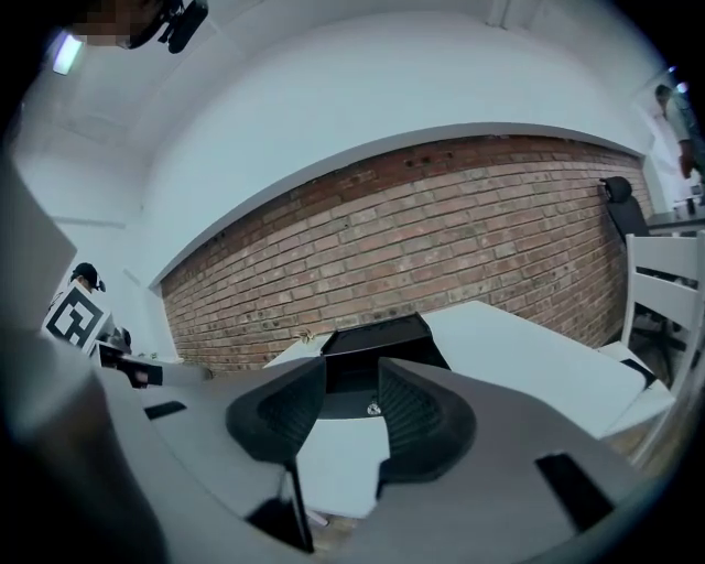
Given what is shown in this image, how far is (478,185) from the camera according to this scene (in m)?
0.542

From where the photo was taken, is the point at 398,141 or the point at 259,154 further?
the point at 259,154

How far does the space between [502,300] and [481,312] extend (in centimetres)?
22.8

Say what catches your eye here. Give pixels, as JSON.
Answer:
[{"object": "drawer", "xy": [355, 389]}]

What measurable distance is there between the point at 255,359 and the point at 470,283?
1150 mm

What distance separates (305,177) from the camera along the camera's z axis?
0.616 meters

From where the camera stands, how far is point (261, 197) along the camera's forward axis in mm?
642

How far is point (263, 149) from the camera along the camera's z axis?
1.925 ft

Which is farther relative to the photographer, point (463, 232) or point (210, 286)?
point (210, 286)

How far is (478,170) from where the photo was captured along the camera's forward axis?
535 mm

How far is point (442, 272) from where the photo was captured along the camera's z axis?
1.965 ft

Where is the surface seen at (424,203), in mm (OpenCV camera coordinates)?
(281, -303, 599)

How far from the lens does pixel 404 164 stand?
23.75 inches

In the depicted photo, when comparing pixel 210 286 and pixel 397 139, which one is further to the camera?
pixel 210 286

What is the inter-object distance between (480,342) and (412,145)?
77.5 centimetres

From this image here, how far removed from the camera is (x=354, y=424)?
209 mm

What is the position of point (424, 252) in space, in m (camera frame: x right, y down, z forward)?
(0.273, -0.102, 0.610)

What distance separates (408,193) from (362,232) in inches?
9.74
